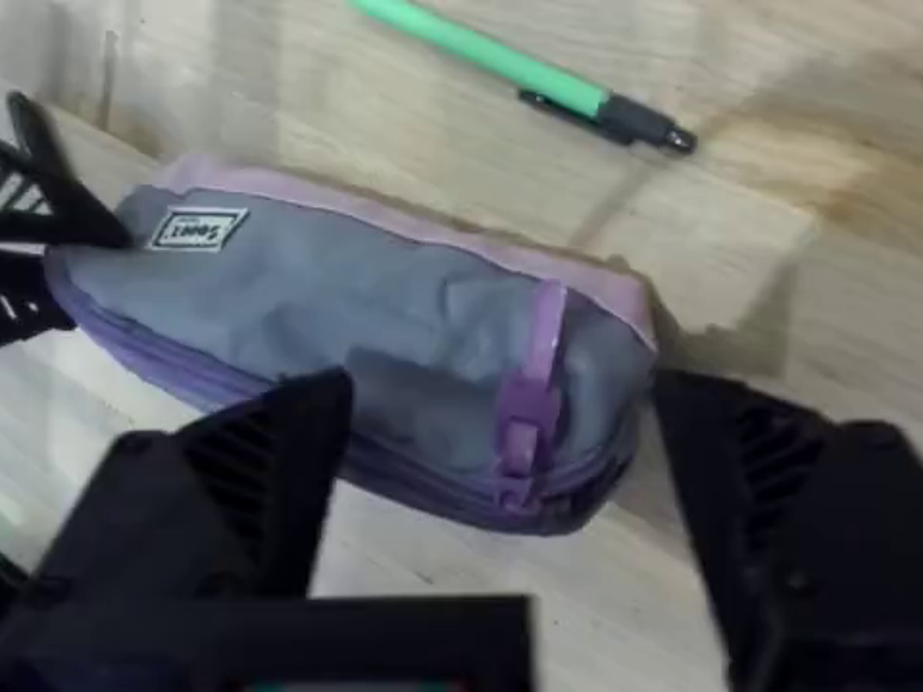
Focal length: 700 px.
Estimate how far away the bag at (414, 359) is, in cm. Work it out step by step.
True size ≈ 20.5 cm
Edge pixels: (50, 251), (636, 426)
Size in pixels = √((636 − 50)² + (426 − 251)²) = 612 px
Distance from the camera = focal length × true size / size in pixels = 700 × 20.5 / 612 = 23.4 cm
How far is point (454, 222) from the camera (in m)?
0.28
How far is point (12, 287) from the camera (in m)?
0.24
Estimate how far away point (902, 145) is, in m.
0.21
